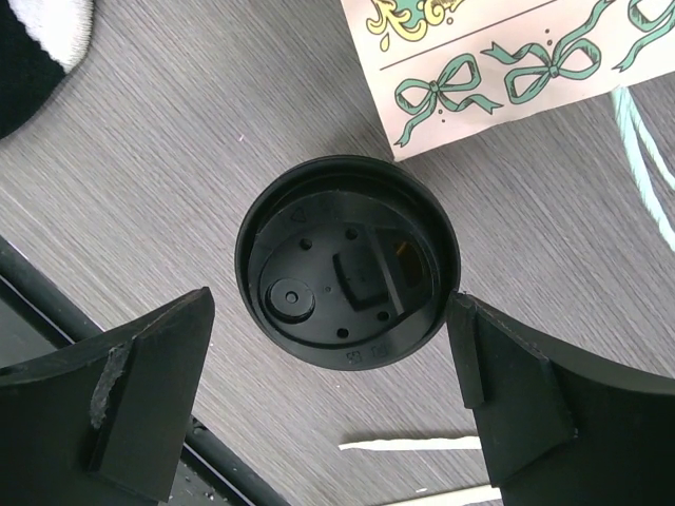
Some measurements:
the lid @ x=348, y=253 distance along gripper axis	0.015 metres
